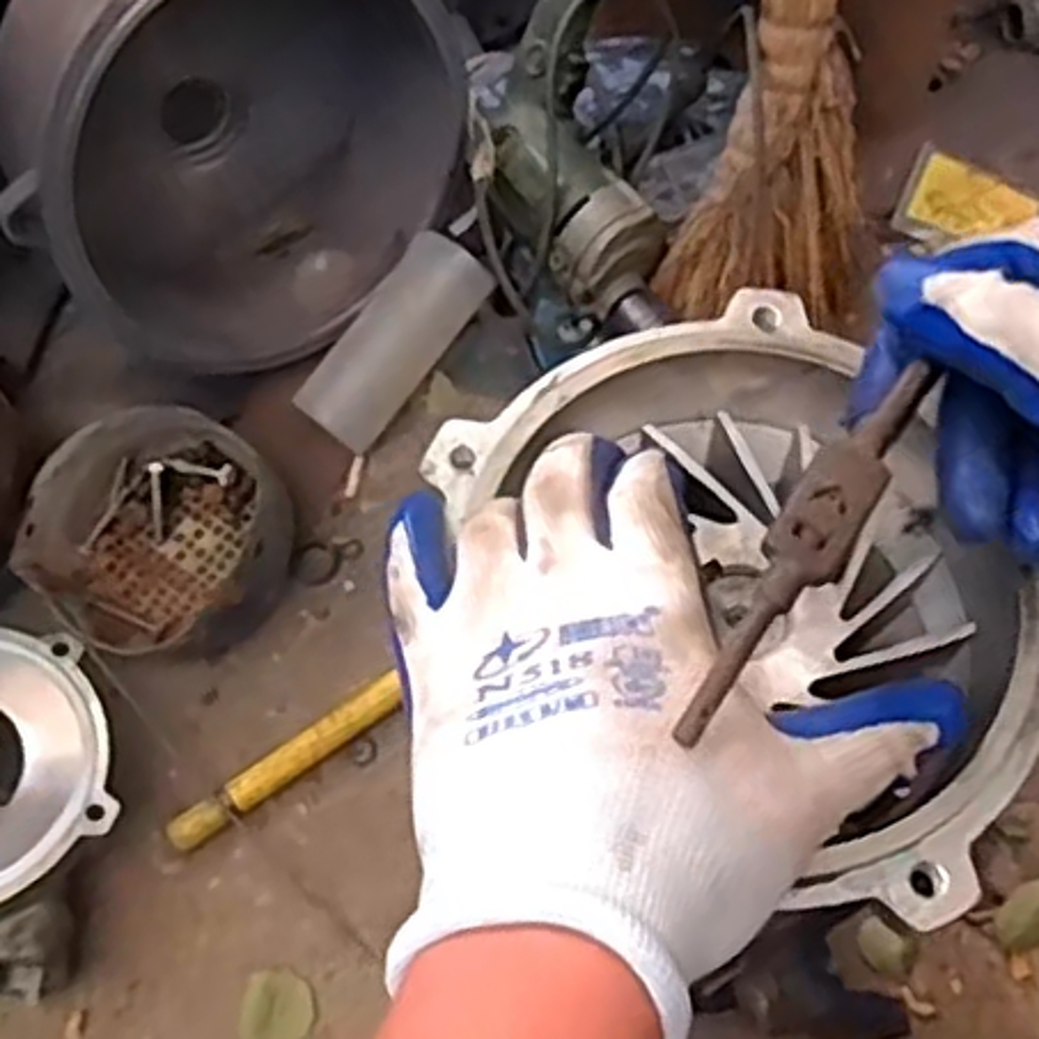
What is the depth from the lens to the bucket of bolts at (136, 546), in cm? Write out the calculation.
Opposite edges: (17, 531), (297, 531)
Real size across the view ≈ 19.5 cm
Size in the image = 297 - 17 = 280 px
Focal length ≈ 1280 px
Distance = focal length × real size / size in the image = 1280 × 19.5 / 280 = 89.1 cm
